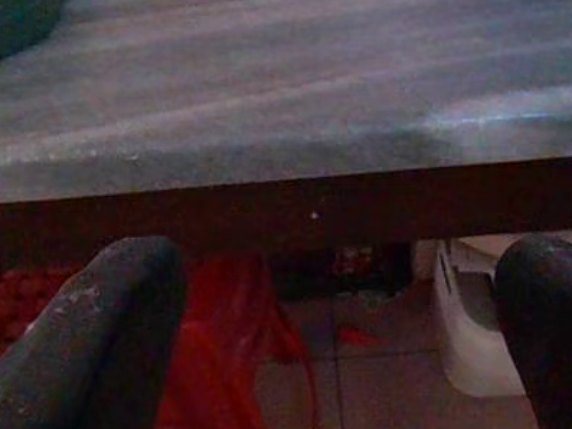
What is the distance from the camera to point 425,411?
843 millimetres

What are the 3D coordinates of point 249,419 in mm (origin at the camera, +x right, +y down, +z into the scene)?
(-32, 180, 508)

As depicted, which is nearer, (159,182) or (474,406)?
(159,182)

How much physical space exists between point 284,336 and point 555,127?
0.713m

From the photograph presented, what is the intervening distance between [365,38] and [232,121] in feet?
0.188

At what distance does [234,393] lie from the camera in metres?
0.472

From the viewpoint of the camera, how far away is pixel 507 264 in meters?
0.099

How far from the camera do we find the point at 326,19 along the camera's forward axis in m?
0.210

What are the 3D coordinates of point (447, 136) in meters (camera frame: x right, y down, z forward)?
(0.047, -0.023, 0.173)

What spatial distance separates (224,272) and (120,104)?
285 millimetres

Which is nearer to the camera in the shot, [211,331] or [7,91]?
[7,91]

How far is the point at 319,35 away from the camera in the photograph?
0.670 ft

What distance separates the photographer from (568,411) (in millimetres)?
77

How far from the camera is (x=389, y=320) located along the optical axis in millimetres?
945

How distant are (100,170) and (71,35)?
0.067 metres

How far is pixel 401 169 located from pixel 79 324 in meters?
0.129

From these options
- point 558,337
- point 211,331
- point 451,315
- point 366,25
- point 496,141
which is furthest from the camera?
point 451,315

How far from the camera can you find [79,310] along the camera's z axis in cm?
7.2

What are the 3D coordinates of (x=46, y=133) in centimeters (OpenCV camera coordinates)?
(-7.3, -2.5, 18.3)

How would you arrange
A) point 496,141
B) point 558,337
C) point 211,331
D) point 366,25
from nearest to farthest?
point 558,337, point 496,141, point 366,25, point 211,331

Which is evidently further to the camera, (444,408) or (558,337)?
(444,408)

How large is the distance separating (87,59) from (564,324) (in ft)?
0.589

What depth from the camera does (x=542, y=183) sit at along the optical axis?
18.7 centimetres
